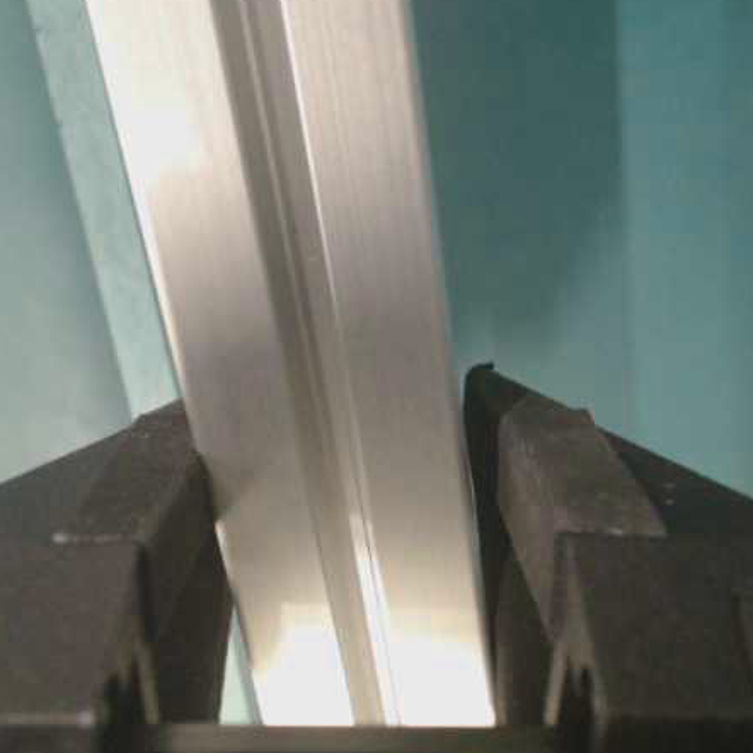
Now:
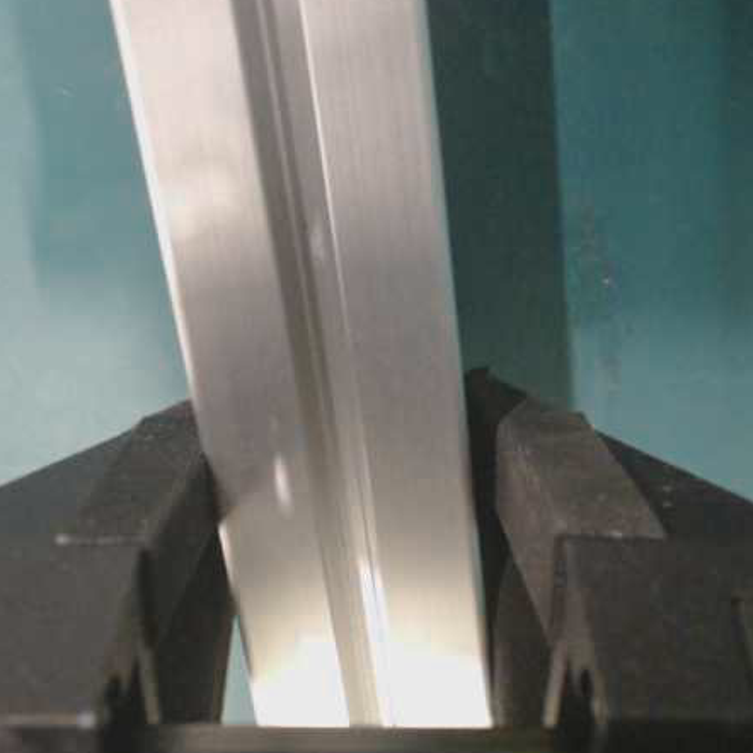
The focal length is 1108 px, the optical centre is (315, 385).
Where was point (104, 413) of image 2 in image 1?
[12, 265]
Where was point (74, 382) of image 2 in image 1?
out of view
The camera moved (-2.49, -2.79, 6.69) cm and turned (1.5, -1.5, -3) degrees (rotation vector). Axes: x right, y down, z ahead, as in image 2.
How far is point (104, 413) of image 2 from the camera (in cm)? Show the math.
In image 1: (12, 265)
Lens distortion: small
With the camera's turn undone = (12, 265) rotated by (-1.5, 1.5, 3) degrees = (50, 280)
Parallax in y = 280 - 413 = -133 px
Pixels from centre = 280 - 385 = -105 px
Depth = (focal length × move down - pixels from centre × move ahead) / parallax = (1108 × (-2.79) - (-105) × 6.69) / (-133) = (-3091.32 - (-702.45)) / (-133) = -2388.87 / (-133) = 18.0 cm
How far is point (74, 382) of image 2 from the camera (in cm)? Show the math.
In image 1: out of view, so can't triangulate
Depth ≈ 17.8 cm
